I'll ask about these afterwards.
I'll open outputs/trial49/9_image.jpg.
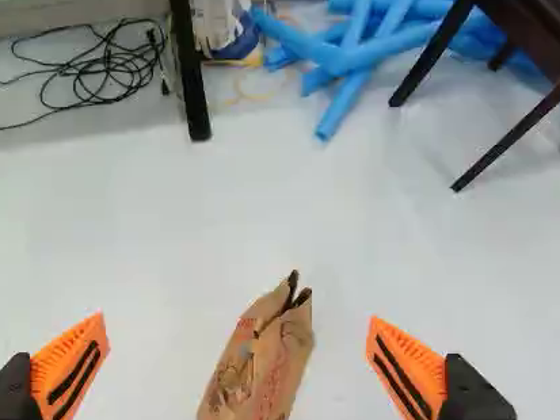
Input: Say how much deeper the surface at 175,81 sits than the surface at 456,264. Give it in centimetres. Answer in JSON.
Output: {"value_cm": 19.9}
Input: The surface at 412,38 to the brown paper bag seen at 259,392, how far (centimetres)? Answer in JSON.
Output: {"value_cm": 108.2}
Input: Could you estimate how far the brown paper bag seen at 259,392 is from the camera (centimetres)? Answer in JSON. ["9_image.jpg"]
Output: {"value_cm": 50.2}
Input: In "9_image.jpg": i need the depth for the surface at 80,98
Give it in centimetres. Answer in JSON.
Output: {"value_cm": 107.3}
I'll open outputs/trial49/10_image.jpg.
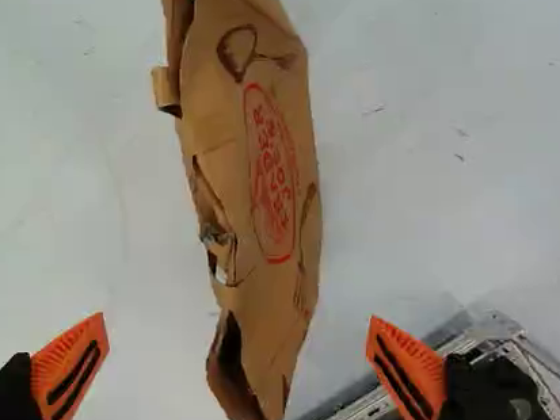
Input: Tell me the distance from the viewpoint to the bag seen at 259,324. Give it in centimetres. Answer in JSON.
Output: {"value_cm": 27.0}
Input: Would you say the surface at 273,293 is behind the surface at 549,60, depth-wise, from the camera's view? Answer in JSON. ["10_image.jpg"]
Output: {"value": false}
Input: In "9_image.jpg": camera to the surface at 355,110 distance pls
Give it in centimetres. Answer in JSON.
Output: {"value_cm": 117.9}
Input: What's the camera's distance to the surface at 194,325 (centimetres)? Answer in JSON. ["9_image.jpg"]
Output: {"value_cm": 77.0}
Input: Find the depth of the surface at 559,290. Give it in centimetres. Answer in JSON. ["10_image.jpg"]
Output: {"value_cm": 61.9}
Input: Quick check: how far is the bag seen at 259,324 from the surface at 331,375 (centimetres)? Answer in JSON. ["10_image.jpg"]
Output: {"value_cm": 43.1}
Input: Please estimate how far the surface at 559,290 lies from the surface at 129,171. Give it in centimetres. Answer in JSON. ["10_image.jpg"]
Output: {"value_cm": 77.3}
